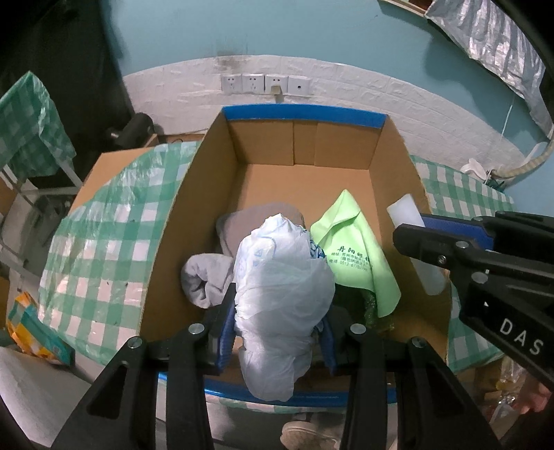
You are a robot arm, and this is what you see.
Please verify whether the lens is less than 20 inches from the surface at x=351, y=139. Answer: yes
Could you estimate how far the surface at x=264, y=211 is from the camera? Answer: 10.3 inches
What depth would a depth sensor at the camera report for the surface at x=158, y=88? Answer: 25.6 inches
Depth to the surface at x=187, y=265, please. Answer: 6.9 inches
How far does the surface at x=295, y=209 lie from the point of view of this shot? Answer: 10.6 inches
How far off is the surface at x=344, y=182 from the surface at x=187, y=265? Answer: 9.8 inches
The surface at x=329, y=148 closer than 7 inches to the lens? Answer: no
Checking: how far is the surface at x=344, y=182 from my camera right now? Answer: 12.0 inches
